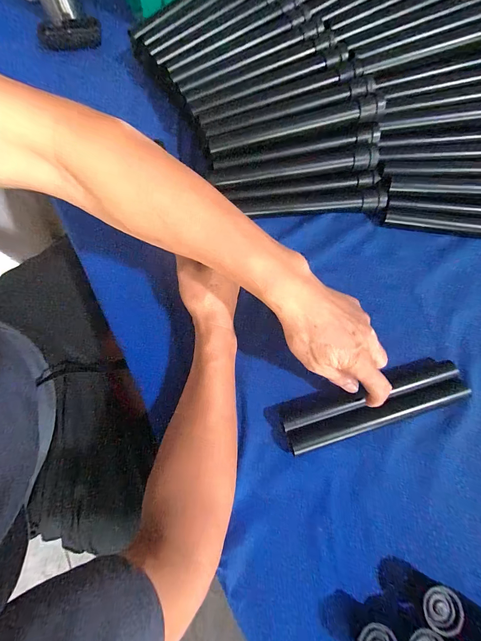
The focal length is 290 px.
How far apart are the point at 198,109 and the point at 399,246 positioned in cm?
35.7

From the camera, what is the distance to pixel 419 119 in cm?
42.2

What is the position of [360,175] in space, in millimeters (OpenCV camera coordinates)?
(177, -214, 425)

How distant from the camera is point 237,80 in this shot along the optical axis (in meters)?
0.434

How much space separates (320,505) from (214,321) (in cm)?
23.6

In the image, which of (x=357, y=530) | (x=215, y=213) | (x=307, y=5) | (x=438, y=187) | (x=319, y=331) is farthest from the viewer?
(x=307, y=5)

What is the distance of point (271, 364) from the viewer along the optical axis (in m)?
0.372

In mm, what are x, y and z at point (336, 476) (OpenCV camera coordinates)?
(108, 177, 325)

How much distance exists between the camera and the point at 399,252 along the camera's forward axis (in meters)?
0.424

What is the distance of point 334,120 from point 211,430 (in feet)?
1.443

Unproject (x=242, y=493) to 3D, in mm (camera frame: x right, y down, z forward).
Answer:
(2, 199, 332)

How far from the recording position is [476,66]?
16.83 inches

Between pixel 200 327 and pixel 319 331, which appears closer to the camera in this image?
pixel 319 331

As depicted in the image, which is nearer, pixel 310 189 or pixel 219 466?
pixel 219 466

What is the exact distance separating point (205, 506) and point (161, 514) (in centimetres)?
3.9

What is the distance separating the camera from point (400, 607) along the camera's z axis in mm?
276

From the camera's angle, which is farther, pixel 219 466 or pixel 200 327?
pixel 200 327

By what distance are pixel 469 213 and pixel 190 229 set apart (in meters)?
0.424

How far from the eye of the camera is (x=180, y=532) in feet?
0.797

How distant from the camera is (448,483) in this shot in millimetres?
315

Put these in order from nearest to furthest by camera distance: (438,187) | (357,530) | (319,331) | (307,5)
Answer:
1. (319,331)
2. (357,530)
3. (438,187)
4. (307,5)

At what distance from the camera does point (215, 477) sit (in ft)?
0.902

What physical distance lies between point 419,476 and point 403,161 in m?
0.420
